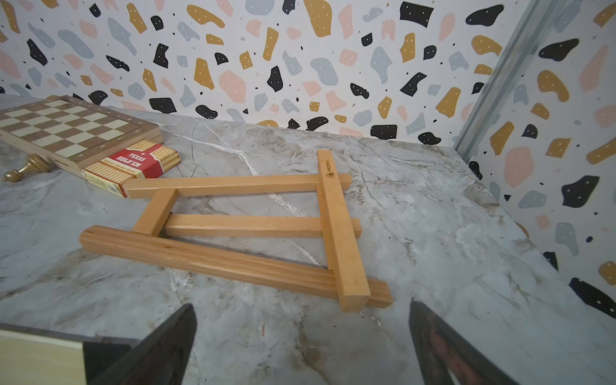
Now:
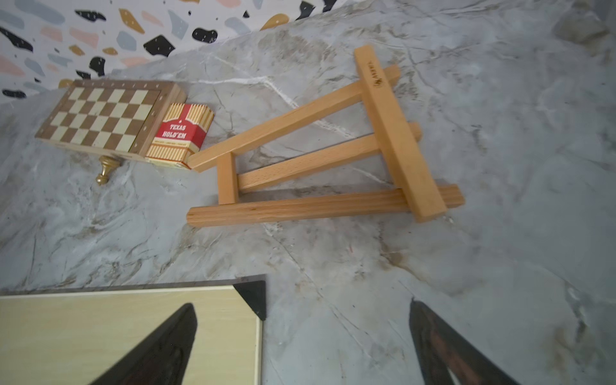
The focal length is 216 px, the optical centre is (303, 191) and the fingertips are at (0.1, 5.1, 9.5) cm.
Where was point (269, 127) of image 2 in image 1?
[226, 181]
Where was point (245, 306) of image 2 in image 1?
[81, 380]
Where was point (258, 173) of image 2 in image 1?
[193, 218]
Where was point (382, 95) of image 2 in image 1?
[331, 184]
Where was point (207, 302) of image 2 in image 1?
[27, 362]
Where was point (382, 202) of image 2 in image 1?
[311, 279]
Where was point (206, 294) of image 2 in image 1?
[34, 349]
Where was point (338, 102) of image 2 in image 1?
[295, 183]
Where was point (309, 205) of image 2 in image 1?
[233, 261]
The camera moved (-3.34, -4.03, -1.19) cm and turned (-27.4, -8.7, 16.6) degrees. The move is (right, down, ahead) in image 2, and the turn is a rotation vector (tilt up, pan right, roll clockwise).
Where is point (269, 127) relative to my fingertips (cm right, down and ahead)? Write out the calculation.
Match in image 1: (226, 181)
Lens distortion: small, but non-square pixels can throw off triangulation
Depth ≈ 26.4 cm
Right of the camera ≈ -4.1 cm
Down from the camera ≈ -7.3 cm
From the fingertips = (right, down, depth) - fingertips = (-4.1, -7.3, 26.4) - (0.1, 5.1, 9.5) = (-4.2, -12.4, 16.9) cm
If I closed now, would that point be between the fingertips? no
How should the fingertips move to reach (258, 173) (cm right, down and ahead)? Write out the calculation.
Match in image 1: (193, 218)
Lens distortion: small, but non-square pixels can throw off triangulation
Depth ≈ 25.9 cm
Right of the camera ≈ -5.5 cm
Down from the camera ≈ -2.0 cm
From the fingertips = (right, down, depth) - fingertips = (-5.5, -2.0, 25.9) - (0.1, 5.1, 9.5) = (-5.6, -7.1, 16.4) cm
If I closed now, would that point be between the fingertips? no
